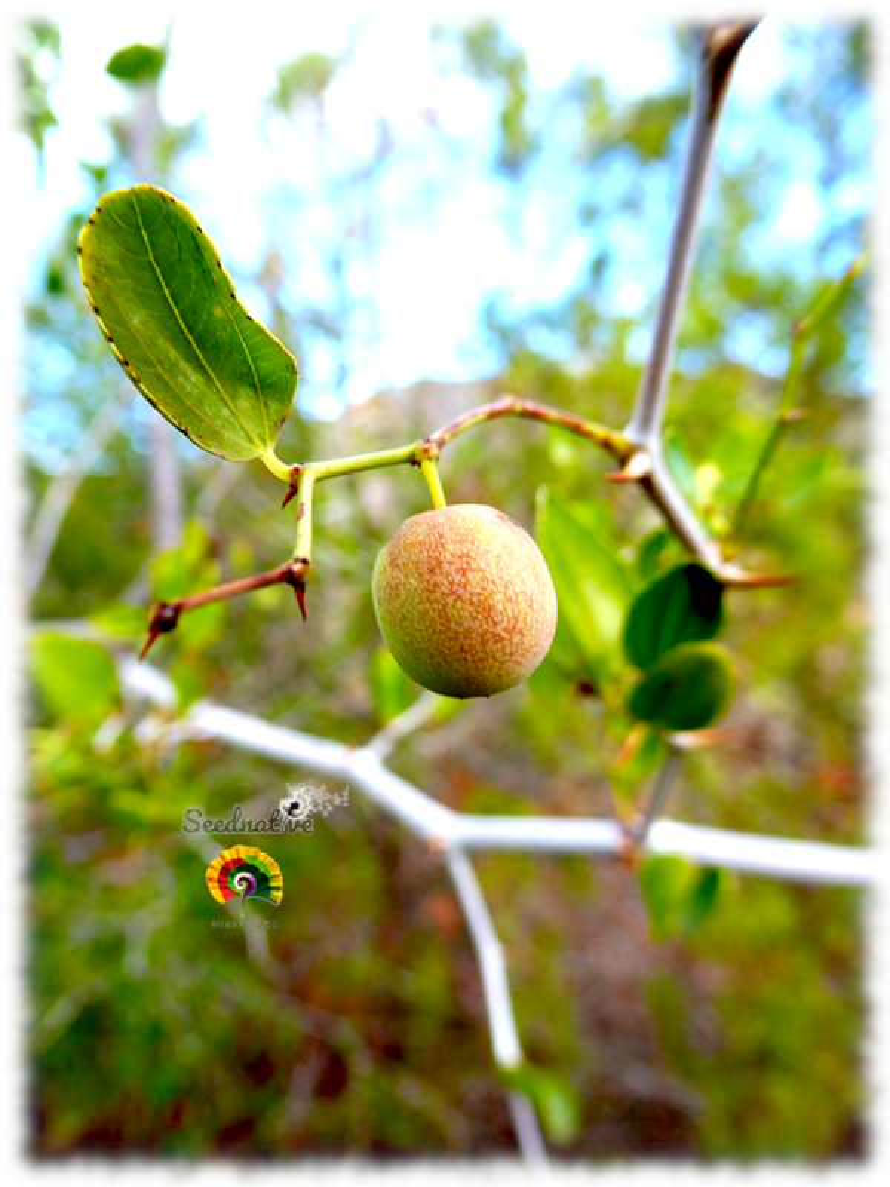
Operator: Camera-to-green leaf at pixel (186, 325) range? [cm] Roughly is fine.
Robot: 5 cm.
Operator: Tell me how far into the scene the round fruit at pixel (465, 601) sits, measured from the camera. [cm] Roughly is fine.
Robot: 5 cm.
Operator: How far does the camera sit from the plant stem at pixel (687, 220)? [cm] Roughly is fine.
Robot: 7 cm.
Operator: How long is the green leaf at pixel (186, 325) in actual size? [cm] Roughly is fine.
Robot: 2 cm.
